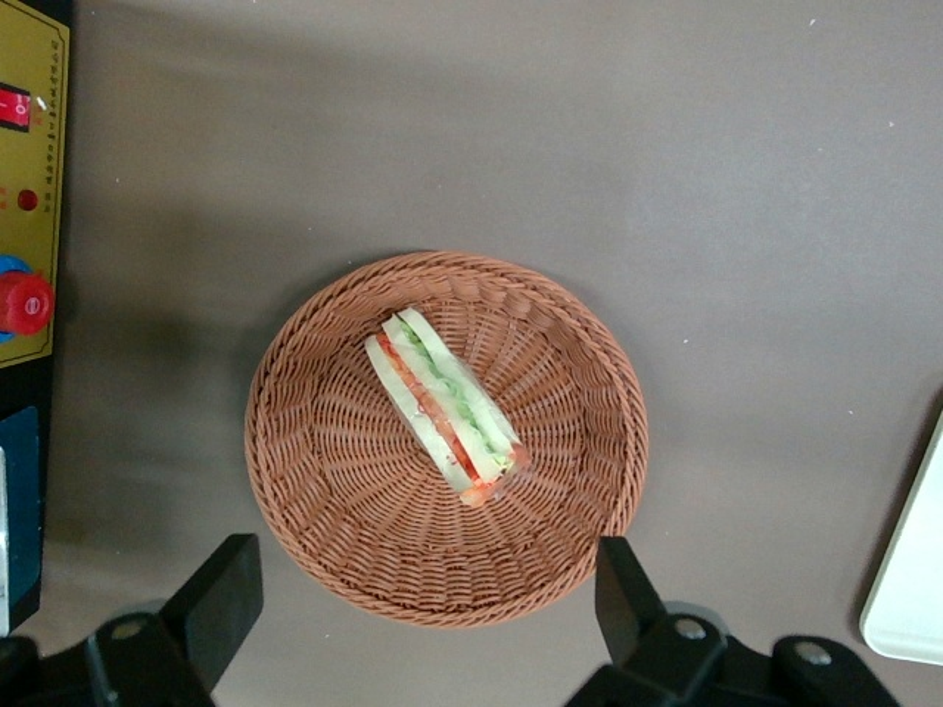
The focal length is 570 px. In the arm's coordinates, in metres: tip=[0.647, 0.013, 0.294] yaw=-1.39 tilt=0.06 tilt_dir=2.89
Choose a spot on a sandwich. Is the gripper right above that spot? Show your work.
Sandwich: pixel (442, 401)
Going straight down, the gripper lands at: (464, 361)
Error right in the picture ≈ -0.013 m
Error up in the picture ≈ -0.018 m
Picture right, in the arm's axes = (cos(yaw), sin(yaw)) = (cos(-1.39), sin(-1.39)) = (0.180, -0.984)
Picture up, in the arm's axes = (-sin(yaw), cos(yaw)) = (0.984, 0.180)
Move = error right × picture right + error up × picture up = -0.013 × (0.180, -0.984) + (-0.018) × (0.984, 0.180) = (-0.020, 0.010) m
Goal = tip + move = (0.647, 0.013) + (-0.020, 0.010) = (0.627, 0.023) m
Length of the move = √((-0.020)² + 0.010²) = 0.022 m
Lined up (within 0.02 m)? 0.022 ≥ 0.02, so no
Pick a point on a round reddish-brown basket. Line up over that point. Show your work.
Round reddish-brown basket: pixel (324, 486)
Going straight down, the gripper lands at: (464, 361)
Error right in the picture ≈ -0.119 m
Error up in the picture ≈ -0.116 m
Picture right, in the arm's axes = (cos(yaw), sin(yaw)) = (cos(-1.39), sin(-1.39)) = (0.180, -0.984)
Picture up, in the arm's axes = (-sin(yaw), cos(yaw)) = (0.984, 0.180)
Move = error right × picture right + error up × picture up = -0.119 × (0.180, -0.984) + (-0.116) × (0.984, 0.180) = (-0.136, 0.096) m
Goal = tip + move = (0.647, 0.013) + (-0.136, 0.096) = (0.511, 0.109) m
Length of the move = √((-0.136)² + 0.096²) = 0.166 m
Already lined up (within 0.02 m)? 0.166 ≥ 0.02, so no
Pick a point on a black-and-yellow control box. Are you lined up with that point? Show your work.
Black-and-yellow control box: pixel (27, 177)
Going straight down, the gripper lands at: (464, 361)
Error right in the picture ≈ -0.284 m
Error up in the picture ≈ 0.125 m
Picture right, in the arm's axes = (cos(yaw), sin(yaw)) = (cos(-1.39), sin(-1.39)) = (0.180, -0.984)
Picture up, in the arm's axes = (-sin(yaw), cos(yaw)) = (0.984, 0.180)
Move = error right × picture right + error up × picture up = -0.284 × (0.180, -0.984) + 0.125 × (0.984, 0.180) = (0.072, 0.302) m
Goal = tip + move = (0.647, 0.013) + (0.072, 0.302) = (0.719, 0.315) m
Length of the move = √(0.072² + 0.302²) = 0.310 m
Lined up (within 0.02 m)? 0.310 ≥ 0.02, so no
